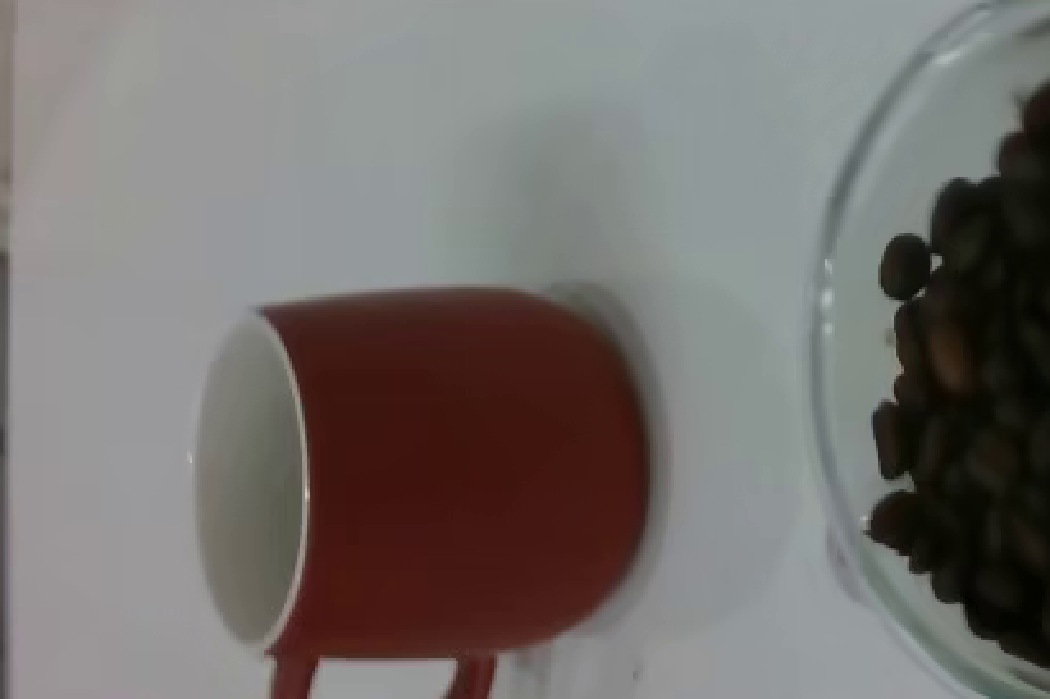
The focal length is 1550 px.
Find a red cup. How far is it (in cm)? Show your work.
Position in the image: (423, 459)
Edges: (201, 542), (643, 505)
Size in pixels = √((643 - 201)² + (542 - 505)²) = 444 px
True size ≈ 10.9 cm
Distance from the camera = focal length · true size / size in pixels = 1550 · 10.9 / 444 = 38.1 cm
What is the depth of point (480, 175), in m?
0.464
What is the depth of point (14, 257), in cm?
91.9
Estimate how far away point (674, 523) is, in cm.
38.1
